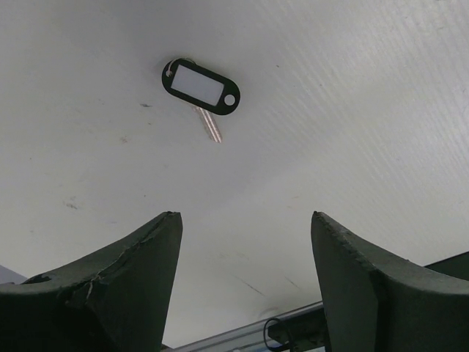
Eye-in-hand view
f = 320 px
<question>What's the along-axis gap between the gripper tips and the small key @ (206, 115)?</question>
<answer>8.7 cm</answer>
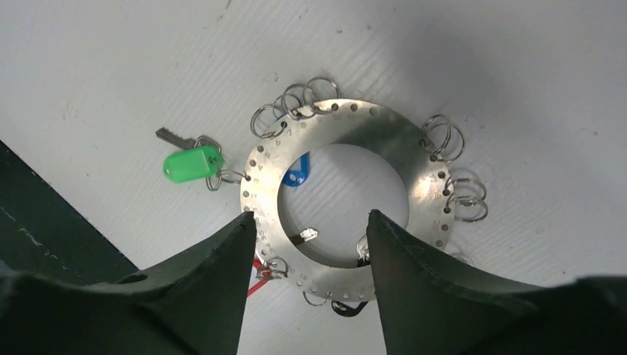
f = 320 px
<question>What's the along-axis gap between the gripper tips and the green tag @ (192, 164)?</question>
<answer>7.2 cm</answer>
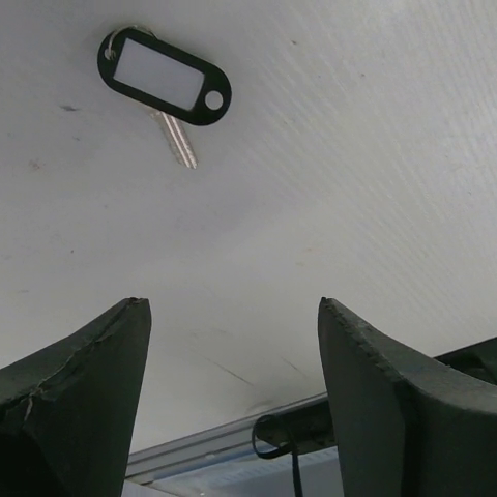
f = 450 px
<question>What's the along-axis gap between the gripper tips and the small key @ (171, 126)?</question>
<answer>7.5 cm</answer>
